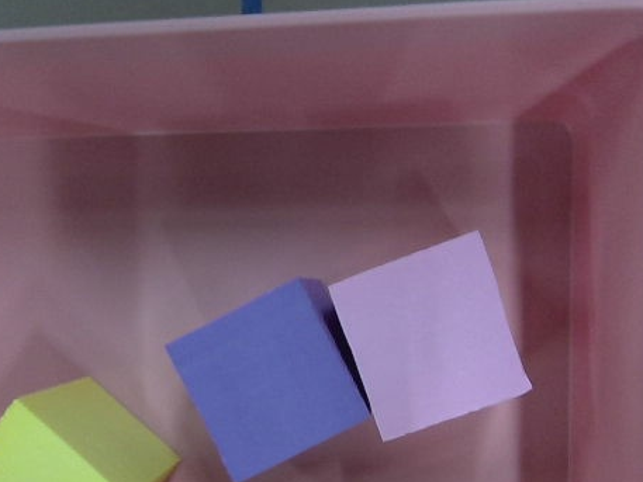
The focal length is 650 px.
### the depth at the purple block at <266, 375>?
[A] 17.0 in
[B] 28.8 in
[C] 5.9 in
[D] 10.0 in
[D]

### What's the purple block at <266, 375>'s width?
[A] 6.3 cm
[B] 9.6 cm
[A]

